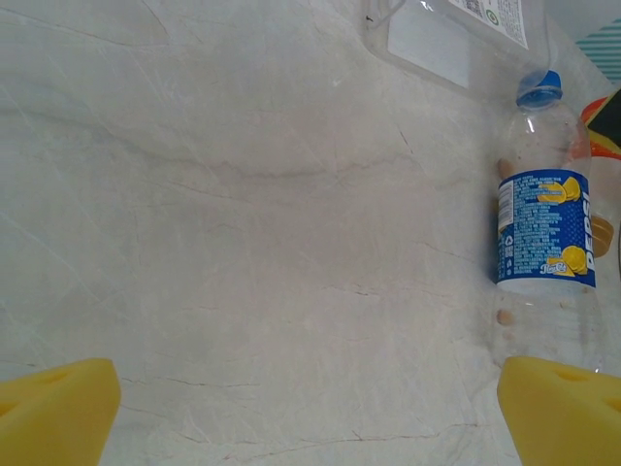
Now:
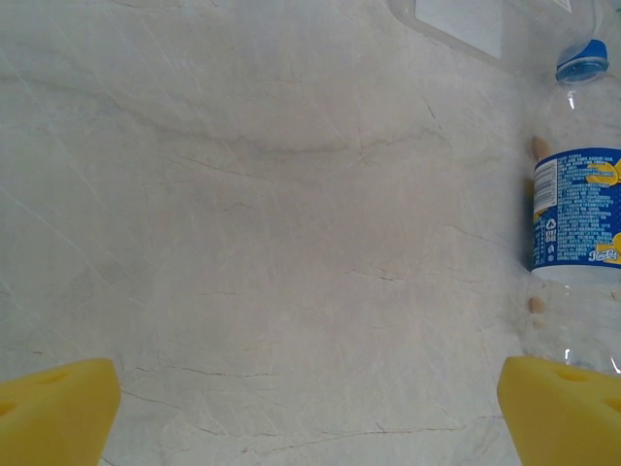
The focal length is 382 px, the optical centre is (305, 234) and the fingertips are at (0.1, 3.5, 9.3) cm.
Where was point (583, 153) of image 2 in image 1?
[535, 175]
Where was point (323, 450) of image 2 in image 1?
[302, 457]
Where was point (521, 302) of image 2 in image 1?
[489, 314]
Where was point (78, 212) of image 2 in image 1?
[71, 232]
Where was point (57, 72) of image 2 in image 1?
[54, 105]
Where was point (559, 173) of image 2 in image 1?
[515, 193]
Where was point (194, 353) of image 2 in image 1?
[179, 365]
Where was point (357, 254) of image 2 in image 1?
[334, 271]
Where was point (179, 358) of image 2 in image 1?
[165, 369]
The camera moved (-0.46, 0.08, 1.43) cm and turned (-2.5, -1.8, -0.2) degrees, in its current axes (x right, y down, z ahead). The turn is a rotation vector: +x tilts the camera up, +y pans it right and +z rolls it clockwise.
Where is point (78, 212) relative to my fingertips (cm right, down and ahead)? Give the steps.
Match in image 1: (71, 232)
Lens distortion: small
With the camera's turn undone = (71, 232) rotated by (2.5, 1.8, 0.2) degrees = (87, 215)
Parallax in x = 87 - 78 = 9 px, too small to triangulate
Estimated depth ≈ 14.7 cm
Right of the camera = (x - centre x) · depth / focal length = (78 - 305) · 14.7 / 382 = -8.7 cm
Down from the camera = (y - centre y) · depth / focal length = (212 - 234) · 14.7 / 382 = -0.8 cm
From the fingertips = (right, down, depth) - fingertips = (-8.7, -0.8, 14.7) - (0.1, 3.5, 9.3) = (-8.8, -4.3, 5.4) cm
Between the fingers? no
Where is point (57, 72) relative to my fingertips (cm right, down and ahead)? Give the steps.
Match in image 1: (54, 105)
Lens distortion: small
With the camera's turn undone = (54, 105) rotated by (2.5, 1.8, 0.2) degrees = (68, 88)
Parallax in y = 88 - 72 = 16 px
Pixels from centre = 88 - 234 = -146 px
Depth = (focal length · move down - pixels from centre · move ahead) / parallax = (382 · 0.08 - (-146) · 1.43) / 16 = (30.56 - (-208.78)) / 16 = 239.34 / 16 = 15.0 cm
Right of the camera = (x - centre x) · depth / focal length = (57 - 305) · 15.0 / 382 = -9.7 cm
Down from the camera = (y - centre y) · depth / focal length = (72 - 234) · 15.0 / 382 = -6.4 cm
From the fingertips = (right, down, depth) - fingertips = (-9.7, -6.4, 15.0) - (0.1, 3.5, 9.3) = (-9.8, -9.9, 5.7) cm
Between the fingers? no
